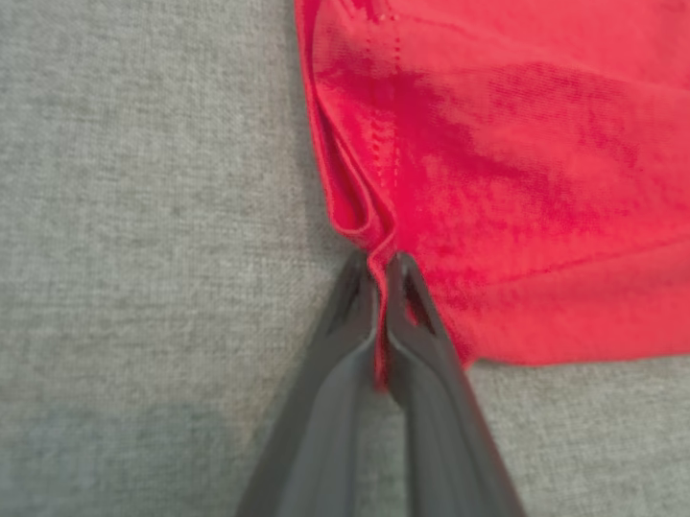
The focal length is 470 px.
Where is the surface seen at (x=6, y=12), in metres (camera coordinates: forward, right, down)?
(0.091, -0.067, -0.049)

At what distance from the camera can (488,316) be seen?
9.7 centimetres

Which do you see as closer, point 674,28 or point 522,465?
point 522,465

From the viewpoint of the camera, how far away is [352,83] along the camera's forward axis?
0.340 ft

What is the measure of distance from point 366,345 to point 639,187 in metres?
0.09

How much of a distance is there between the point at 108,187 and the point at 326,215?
0.131ft

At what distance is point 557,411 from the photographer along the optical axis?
0.09 meters

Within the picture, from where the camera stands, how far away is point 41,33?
0.299ft

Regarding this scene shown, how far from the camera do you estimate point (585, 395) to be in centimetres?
9.5

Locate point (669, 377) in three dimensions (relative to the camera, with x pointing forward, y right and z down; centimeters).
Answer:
(10.2, 7.3, 2.7)

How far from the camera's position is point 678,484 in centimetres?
9.5

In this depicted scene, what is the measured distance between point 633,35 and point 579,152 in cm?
6.8

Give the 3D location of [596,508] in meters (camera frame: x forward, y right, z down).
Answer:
(0.089, 0.049, 0.049)

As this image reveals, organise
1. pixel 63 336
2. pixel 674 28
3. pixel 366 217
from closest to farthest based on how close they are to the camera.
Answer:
pixel 63 336, pixel 366 217, pixel 674 28

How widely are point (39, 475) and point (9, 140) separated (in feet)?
0.18

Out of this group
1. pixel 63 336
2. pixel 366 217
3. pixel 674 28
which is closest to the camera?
pixel 63 336

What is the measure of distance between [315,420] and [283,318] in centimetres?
2.3

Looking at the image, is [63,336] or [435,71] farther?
[435,71]

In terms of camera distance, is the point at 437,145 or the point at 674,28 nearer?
the point at 437,145

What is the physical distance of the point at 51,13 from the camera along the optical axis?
9.3cm

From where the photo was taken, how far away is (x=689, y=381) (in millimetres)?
103

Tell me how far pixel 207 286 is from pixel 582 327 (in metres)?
0.08

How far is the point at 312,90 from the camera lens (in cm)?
10.1
